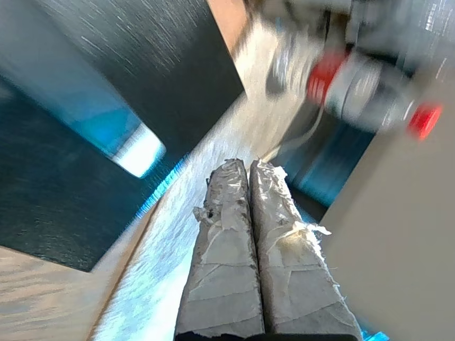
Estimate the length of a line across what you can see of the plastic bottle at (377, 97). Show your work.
Physical size ≈ 20.3 cm
Edge pixels: (279, 52), (434, 124)
Apparent size = sqrt((434 - 279)^2 + (124 - 52)^2) = 171 px
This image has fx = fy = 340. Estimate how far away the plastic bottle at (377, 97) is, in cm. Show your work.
Distance from the camera = focal length * physical size / apparent size = 340 * 20.3 / 171 = 40.4 cm
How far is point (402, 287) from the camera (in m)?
0.494
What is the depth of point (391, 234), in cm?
49.4
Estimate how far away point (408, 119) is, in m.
0.368
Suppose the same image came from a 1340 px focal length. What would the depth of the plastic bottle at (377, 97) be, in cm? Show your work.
Distance from the camera = focal length * physical size / apparent size = 1340 * 20.3 / 171 = 159.1 cm
